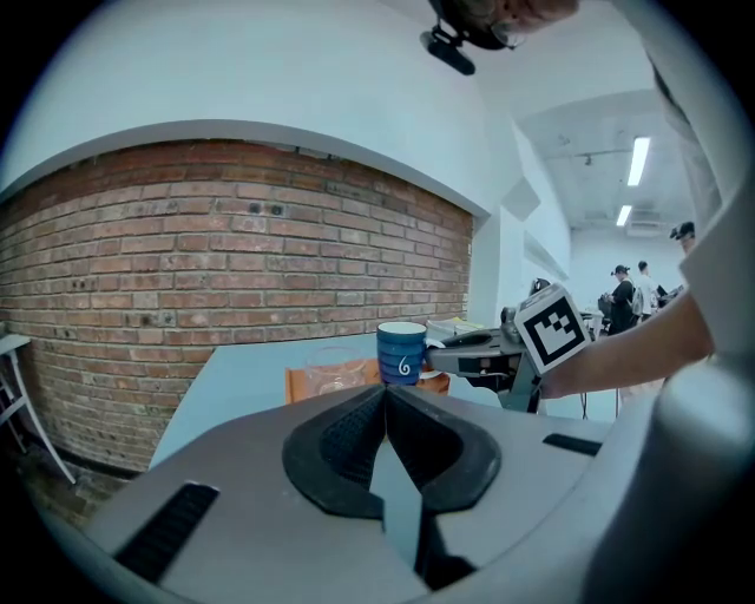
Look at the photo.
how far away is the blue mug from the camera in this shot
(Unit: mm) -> 231 millimeters
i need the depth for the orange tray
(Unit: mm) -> 248 millimeters
